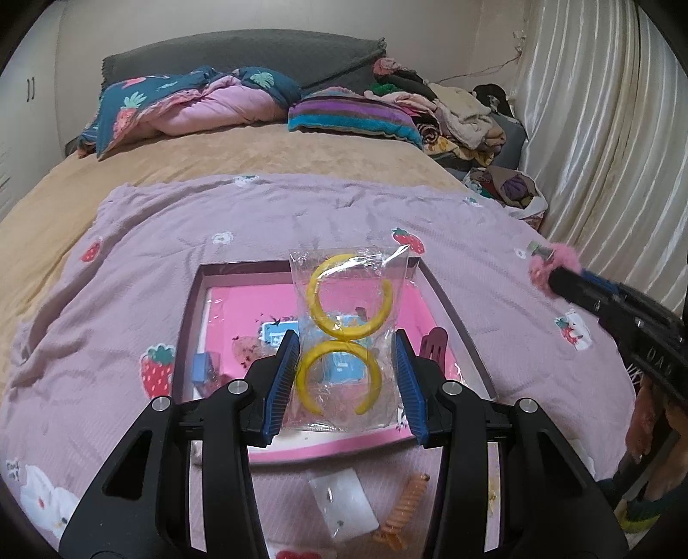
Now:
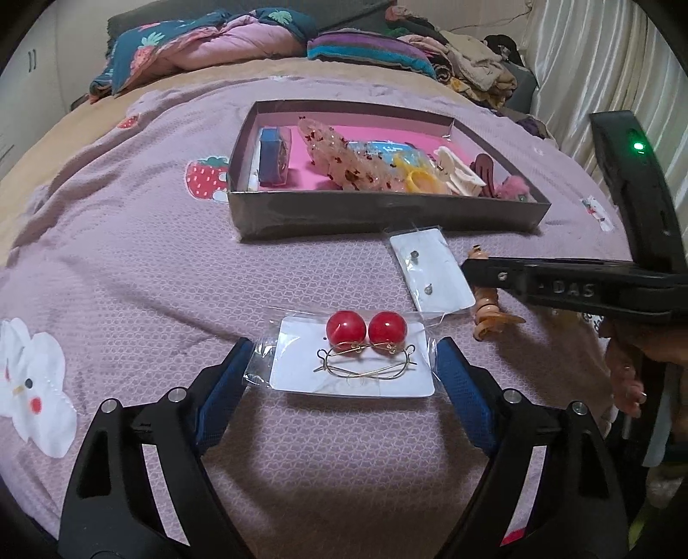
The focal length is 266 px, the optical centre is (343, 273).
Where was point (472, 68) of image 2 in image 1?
[460, 125]
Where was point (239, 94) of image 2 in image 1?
[198, 216]
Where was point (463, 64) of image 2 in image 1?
[451, 122]
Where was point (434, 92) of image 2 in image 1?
[413, 177]
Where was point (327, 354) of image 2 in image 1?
out of view
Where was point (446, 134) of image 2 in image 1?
[409, 278]
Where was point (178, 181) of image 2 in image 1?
[135, 376]
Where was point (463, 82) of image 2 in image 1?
[450, 141]
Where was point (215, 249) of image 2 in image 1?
hidden
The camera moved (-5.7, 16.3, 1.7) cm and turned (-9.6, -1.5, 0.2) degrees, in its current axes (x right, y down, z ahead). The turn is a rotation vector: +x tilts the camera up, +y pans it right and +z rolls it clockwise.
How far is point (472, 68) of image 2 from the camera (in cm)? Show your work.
Match in image 1: (460, 125)
Lens distortion: too large to triangulate
Depth by eye ≈ 117.3 cm
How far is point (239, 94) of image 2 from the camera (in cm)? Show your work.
Match in image 1: (198, 216)
Lens distortion: too large to triangulate
Depth by eye ≈ 38.2 cm
